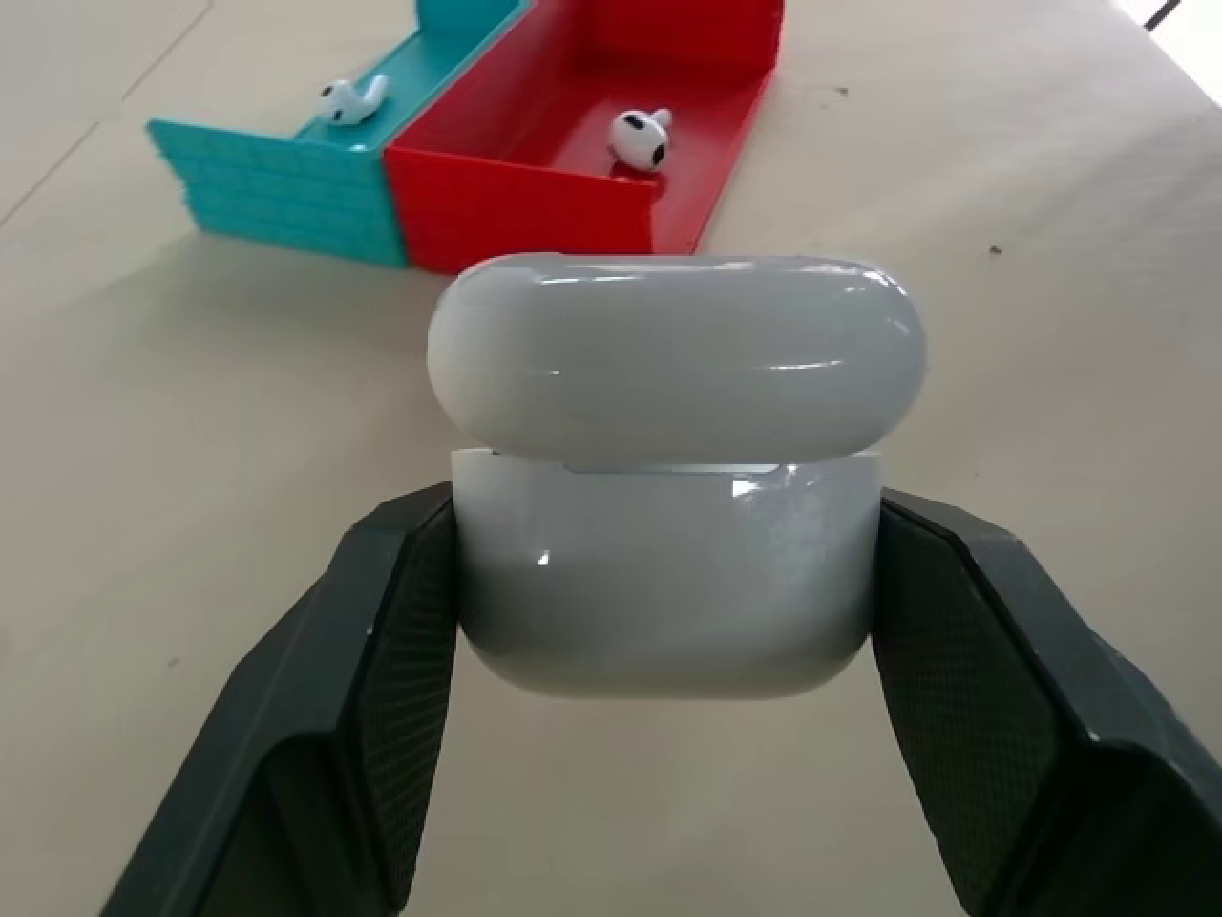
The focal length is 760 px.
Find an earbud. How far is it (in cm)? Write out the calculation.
Position in the image: (340, 106)
Opposite edges: (322, 106), (384, 97)
Span in pixels = √((384 − 322)² + (106 − 97)²) = 63 px
Actual span ≈ 2.7 cm
Distance = focal length × actual span ÷ span in pixels = 760 × 2.7 ÷ 63 = 32.6 cm
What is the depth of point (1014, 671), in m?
0.062
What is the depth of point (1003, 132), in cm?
30.2
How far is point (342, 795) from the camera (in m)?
0.060
